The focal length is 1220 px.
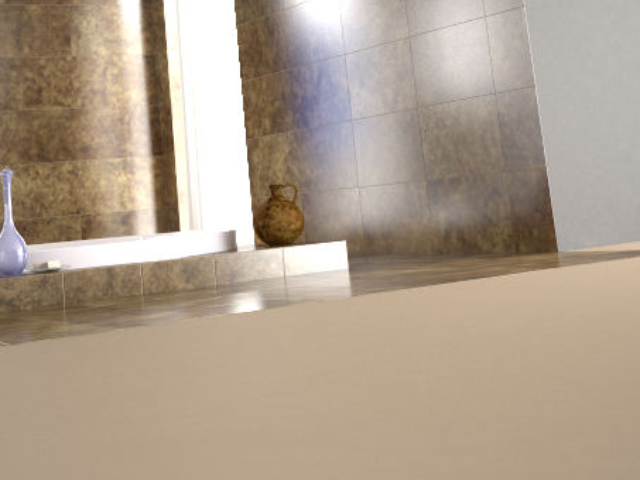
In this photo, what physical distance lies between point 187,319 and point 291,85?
3603 millimetres

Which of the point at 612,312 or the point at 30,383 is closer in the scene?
the point at 30,383

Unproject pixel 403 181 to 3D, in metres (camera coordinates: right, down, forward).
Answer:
(0.42, -0.30, 6.33)

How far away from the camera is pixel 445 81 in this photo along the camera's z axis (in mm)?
5947

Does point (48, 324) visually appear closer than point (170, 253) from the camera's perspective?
Yes

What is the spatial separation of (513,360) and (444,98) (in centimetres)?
380

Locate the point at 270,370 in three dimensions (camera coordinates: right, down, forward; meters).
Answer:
(-0.10, 0.24, 2.44)

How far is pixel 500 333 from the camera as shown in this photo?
2700 mm

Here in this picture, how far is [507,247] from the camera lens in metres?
5.72

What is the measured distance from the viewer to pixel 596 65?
5640 mm

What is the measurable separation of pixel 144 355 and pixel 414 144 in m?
3.51

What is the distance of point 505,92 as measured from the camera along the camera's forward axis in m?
5.61

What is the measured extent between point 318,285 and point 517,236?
135cm

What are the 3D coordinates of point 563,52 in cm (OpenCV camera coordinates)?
(110, -84, 553)

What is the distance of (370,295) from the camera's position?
4.01 meters

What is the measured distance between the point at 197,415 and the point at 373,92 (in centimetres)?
461

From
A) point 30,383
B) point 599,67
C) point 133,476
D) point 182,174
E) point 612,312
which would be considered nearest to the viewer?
point 133,476

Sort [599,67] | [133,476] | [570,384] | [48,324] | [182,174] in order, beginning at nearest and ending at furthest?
[133,476]
[570,384]
[48,324]
[599,67]
[182,174]

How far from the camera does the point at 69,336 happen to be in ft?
11.5

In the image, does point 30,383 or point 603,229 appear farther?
point 603,229

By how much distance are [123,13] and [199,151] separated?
125 centimetres

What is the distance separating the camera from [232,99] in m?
8.54

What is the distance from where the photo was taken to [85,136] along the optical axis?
27.4ft
